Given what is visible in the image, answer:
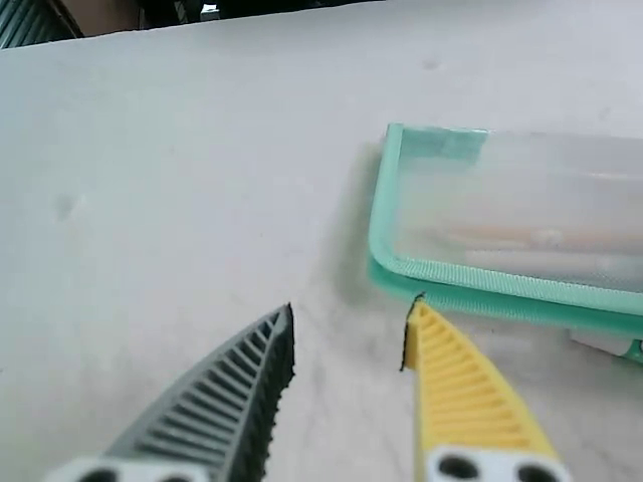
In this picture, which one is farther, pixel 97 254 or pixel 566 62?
pixel 566 62

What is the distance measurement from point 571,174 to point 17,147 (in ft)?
1.225

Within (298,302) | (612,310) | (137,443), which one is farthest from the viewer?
(298,302)

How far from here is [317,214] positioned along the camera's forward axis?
0.891ft

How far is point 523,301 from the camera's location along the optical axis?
193 mm

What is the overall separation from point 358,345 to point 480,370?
0.121 m

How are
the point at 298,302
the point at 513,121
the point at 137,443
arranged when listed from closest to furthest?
the point at 137,443 → the point at 298,302 → the point at 513,121

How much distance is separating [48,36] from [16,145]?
1.965 ft

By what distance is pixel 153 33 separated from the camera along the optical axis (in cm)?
40.2

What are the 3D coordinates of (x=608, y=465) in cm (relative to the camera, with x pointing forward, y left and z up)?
(18.4, -11.7, -9.1)

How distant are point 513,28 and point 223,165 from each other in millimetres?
266

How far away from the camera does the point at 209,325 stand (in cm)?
23.2

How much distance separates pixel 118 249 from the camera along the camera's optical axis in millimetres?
265

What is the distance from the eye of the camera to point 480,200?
10.61 inches

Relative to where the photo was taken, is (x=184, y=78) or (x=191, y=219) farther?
(x=184, y=78)

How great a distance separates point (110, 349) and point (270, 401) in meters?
0.157

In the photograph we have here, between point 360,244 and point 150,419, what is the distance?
0.182m

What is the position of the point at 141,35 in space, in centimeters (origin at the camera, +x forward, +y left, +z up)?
(40.1, 15.8, 18.2)

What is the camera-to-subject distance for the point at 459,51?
0.361 meters

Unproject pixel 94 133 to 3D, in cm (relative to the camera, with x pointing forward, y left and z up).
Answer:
(32.8, 16.3, 7.9)

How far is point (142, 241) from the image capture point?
268 millimetres

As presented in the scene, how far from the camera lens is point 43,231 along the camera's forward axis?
27.8 cm

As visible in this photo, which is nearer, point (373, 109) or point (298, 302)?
point (298, 302)
